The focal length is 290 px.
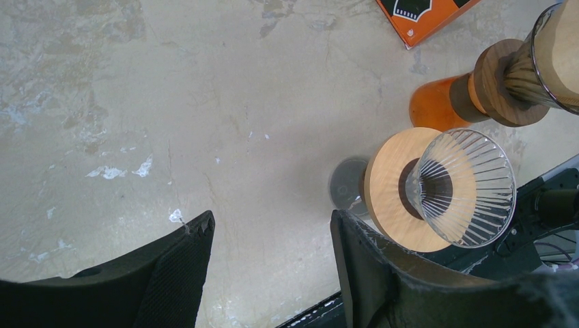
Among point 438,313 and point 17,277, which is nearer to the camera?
point 438,313

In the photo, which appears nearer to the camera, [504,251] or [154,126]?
[154,126]

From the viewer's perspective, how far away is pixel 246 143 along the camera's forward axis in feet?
1.267

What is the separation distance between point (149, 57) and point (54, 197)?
199mm

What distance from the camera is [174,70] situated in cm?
37.3

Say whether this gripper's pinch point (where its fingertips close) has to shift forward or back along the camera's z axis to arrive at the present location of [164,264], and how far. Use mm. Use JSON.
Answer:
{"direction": "back", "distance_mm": 59}

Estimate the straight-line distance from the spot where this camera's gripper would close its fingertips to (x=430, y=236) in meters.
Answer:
0.191

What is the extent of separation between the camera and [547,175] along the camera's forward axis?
50.7 centimetres

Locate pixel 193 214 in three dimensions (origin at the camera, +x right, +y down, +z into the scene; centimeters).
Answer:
(-12.4, 5.9, 36.2)

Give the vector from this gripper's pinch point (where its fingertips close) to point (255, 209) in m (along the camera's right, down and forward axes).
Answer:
(-0.042, 0.030, 0.233)

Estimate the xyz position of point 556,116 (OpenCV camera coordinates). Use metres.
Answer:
(0.476, -0.091, 0.526)

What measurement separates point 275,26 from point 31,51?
0.968 ft

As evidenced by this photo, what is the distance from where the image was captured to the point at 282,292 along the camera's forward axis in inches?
14.94

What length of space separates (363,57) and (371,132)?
115mm

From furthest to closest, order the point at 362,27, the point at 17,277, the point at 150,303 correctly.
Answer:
the point at 362,27
the point at 17,277
the point at 150,303

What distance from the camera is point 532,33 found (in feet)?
0.854

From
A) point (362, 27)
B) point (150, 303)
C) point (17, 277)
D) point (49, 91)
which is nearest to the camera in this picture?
point (150, 303)

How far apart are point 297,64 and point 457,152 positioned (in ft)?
0.801

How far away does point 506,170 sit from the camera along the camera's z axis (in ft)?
0.816

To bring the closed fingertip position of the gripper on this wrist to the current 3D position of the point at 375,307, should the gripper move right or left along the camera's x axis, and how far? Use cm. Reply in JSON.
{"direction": "right", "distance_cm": 3.3}

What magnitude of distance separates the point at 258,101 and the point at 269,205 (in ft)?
0.457

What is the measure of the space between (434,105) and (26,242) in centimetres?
52.2

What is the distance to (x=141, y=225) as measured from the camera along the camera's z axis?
0.347 metres

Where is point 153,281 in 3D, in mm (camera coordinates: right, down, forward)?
(-39, 32, 82)

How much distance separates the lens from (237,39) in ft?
1.302

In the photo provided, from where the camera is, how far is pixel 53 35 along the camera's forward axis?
34.4 centimetres

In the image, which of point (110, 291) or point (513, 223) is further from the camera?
point (513, 223)
